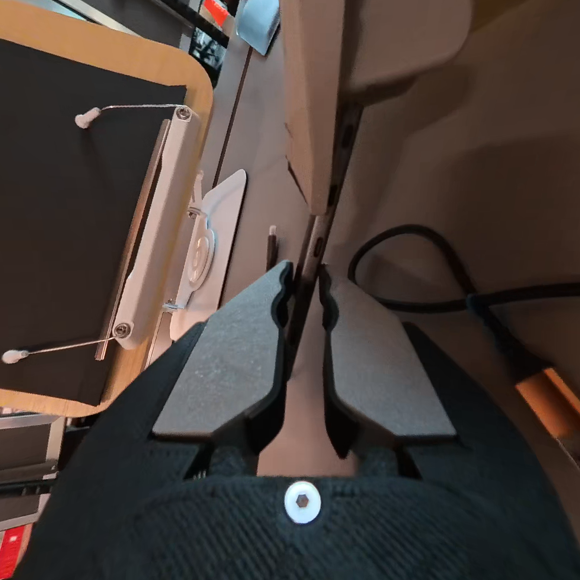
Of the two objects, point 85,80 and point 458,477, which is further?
point 85,80

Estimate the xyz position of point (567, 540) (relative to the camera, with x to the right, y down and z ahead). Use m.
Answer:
(0.045, 0.041, 0.046)

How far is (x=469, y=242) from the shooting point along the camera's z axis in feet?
0.420

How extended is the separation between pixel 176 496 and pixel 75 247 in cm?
27.3

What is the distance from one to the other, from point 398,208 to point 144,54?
0.289 metres

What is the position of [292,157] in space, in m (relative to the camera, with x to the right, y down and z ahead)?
(0.002, -0.049, 0.112)

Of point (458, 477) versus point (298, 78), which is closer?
point (458, 477)

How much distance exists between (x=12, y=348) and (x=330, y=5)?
31.1cm

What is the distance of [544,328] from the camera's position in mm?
99

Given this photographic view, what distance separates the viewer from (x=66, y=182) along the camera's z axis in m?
0.269

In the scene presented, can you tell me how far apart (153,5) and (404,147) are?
833 millimetres

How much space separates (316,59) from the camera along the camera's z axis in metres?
0.086

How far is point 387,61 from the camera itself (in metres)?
0.094

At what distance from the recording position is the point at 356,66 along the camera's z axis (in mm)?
94

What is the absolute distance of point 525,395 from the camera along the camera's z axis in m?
0.093

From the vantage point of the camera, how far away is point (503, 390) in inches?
4.13

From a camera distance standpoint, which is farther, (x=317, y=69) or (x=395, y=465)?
(x=317, y=69)

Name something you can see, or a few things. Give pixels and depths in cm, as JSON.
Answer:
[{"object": "hub", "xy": [322, 241], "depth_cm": 12.4}, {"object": "wood-edged black panel", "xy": [45, 206], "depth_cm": 26.5}]
